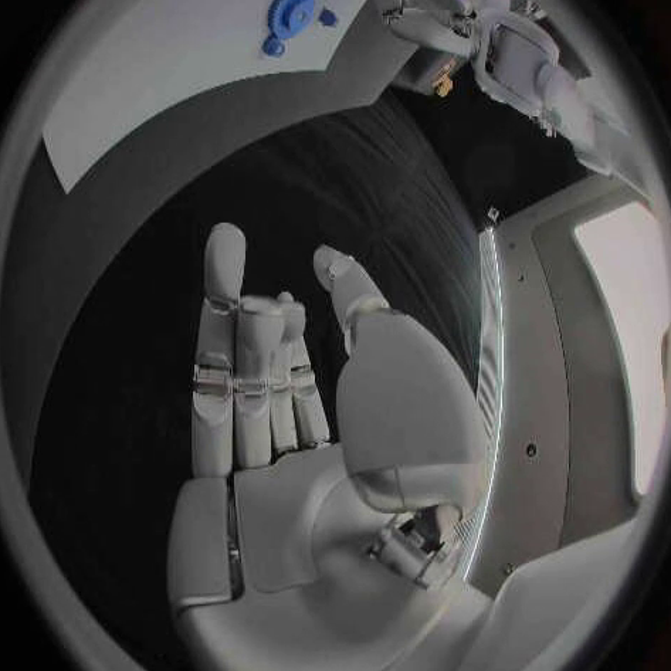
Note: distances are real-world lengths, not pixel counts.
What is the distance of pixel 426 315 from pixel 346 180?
69.8cm

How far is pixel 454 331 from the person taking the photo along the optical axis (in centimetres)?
109.9

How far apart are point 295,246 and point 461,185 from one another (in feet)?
8.755

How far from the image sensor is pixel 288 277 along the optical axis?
602 mm

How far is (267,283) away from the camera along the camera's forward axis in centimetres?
55.8

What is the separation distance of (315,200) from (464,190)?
252.8 centimetres

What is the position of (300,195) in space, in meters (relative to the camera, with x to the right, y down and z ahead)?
(-0.142, -0.457, 0.693)

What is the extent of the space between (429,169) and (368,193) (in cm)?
122.4

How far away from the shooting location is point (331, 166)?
2.702ft

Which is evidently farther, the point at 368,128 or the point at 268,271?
the point at 368,128

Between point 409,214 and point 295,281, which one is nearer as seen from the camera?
point 295,281

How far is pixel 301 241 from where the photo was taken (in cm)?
65.5

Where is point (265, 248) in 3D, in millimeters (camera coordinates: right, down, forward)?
(-225, -226, 576)

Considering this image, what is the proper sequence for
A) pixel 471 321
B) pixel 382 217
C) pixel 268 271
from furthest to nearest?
pixel 471 321
pixel 382 217
pixel 268 271

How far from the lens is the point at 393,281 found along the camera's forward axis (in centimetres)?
87.6

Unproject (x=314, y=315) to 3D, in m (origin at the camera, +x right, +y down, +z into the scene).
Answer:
(-0.069, -0.052, 0.623)

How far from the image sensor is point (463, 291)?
51.94 inches

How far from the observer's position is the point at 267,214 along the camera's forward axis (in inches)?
23.52

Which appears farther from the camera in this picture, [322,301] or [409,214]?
[409,214]

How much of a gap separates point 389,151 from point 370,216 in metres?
0.742

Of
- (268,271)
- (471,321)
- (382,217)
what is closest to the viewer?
(268,271)

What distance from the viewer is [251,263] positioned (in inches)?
21.24

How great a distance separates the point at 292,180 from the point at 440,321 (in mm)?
968
